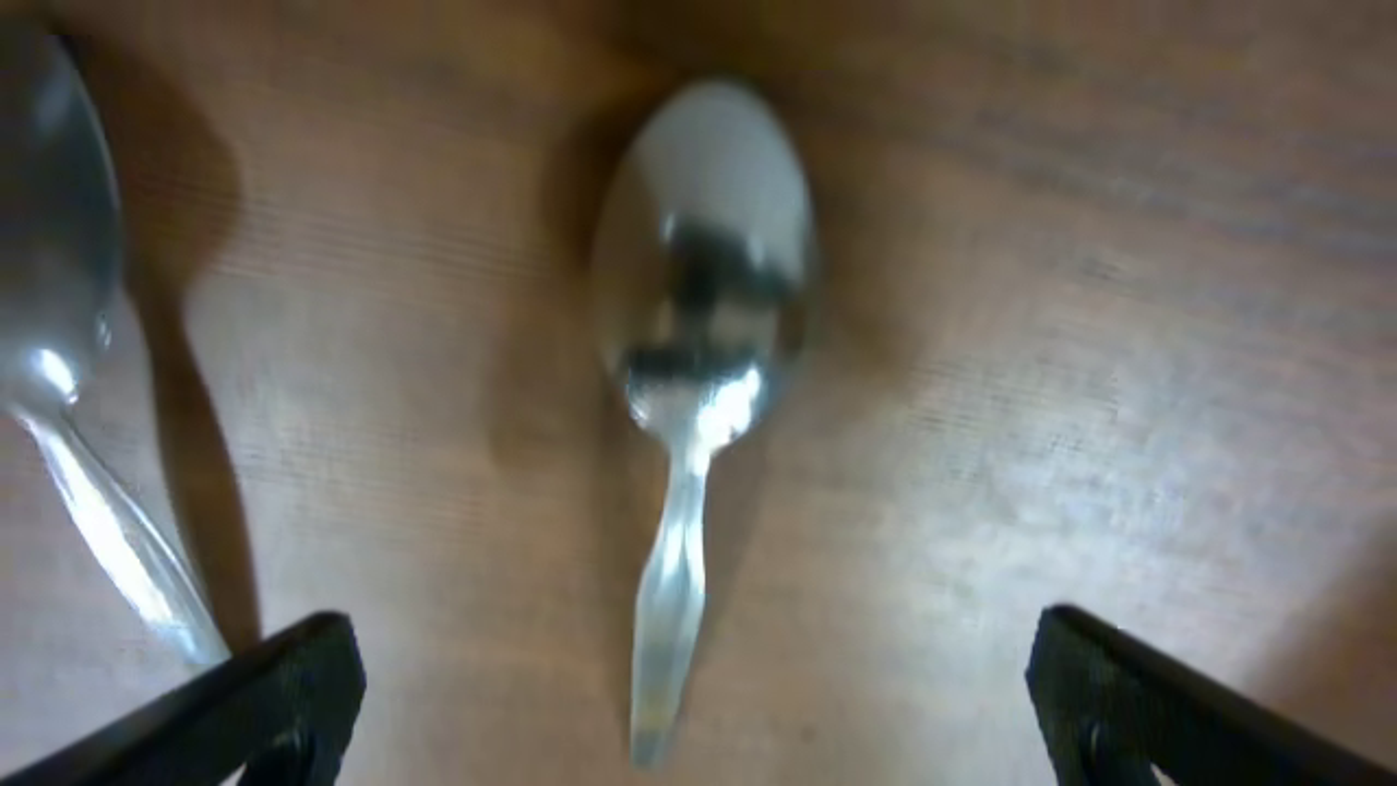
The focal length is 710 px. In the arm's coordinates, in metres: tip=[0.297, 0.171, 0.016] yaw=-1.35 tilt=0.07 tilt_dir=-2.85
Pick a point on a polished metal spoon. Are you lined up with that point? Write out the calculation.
Polished metal spoon: at (699, 394)
Going straight down, the gripper lands at: (694, 567)
Offset right in the image ≈ 0.001 m
Offset up in the image ≈ 0.035 m
Image right, in the arm's axes = (cos(yaw), sin(yaw)) = (cos(-1.35), sin(-1.35)) = (0.219, -0.976)
Image up, in the arm's axes = (-sin(yaw), cos(yaw)) = (0.976, 0.219)
Move = offset right · image right + offset up · image up = 0.001 · (0.219, -0.976) + 0.035 · (0.976, 0.219) = (0.034, 0.007) m
Goal = tip + move = (0.297, 0.171) + (0.034, 0.007) = (0.331, 0.178) m
Length of the move = √(0.034² + 0.007²) = 0.035 m
Lined up (within 0.02 m)? 0.035 ≥ 0.02, so no
